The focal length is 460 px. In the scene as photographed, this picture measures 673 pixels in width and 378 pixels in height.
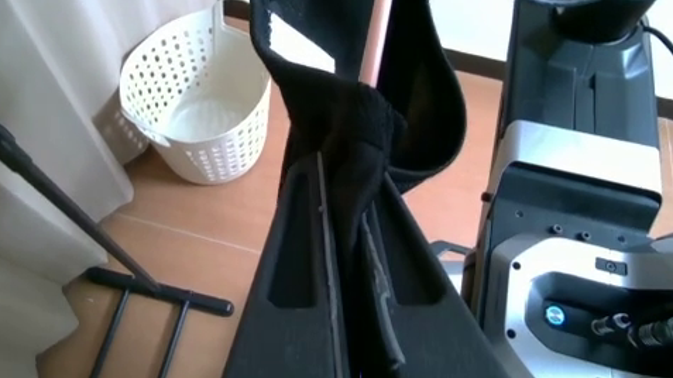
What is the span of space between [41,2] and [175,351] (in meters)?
0.835

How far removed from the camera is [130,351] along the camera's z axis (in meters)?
1.124

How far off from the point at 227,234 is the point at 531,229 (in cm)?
95.8

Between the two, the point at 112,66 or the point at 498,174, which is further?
the point at 112,66

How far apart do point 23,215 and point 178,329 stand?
48.4 centimetres

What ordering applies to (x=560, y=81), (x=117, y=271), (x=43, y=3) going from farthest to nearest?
(x=117, y=271)
(x=43, y=3)
(x=560, y=81)

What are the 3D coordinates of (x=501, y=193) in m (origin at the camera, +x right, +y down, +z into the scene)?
(0.164, 0.005, 0.472)

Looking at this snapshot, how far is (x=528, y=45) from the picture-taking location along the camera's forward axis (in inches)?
20.78

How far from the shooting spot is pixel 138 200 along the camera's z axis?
1.305 meters

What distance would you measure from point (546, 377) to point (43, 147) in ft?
2.913

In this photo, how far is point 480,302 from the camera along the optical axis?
0.423 meters

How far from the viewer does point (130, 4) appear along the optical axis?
101.0 centimetres

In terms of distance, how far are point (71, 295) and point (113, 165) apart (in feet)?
1.231

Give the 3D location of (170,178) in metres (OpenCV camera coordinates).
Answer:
(-0.499, -0.032, 1.341)

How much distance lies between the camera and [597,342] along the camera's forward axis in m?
0.412

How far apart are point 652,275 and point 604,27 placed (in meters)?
0.259

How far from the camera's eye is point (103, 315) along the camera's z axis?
1154 millimetres

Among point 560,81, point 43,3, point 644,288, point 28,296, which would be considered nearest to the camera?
point 644,288

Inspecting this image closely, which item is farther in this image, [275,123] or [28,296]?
[275,123]

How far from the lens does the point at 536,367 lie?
0.389 m

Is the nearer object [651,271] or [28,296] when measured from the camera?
[651,271]

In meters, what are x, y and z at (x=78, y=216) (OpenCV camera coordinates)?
(-0.405, 0.043, 0.691)

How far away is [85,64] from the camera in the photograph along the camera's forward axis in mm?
852
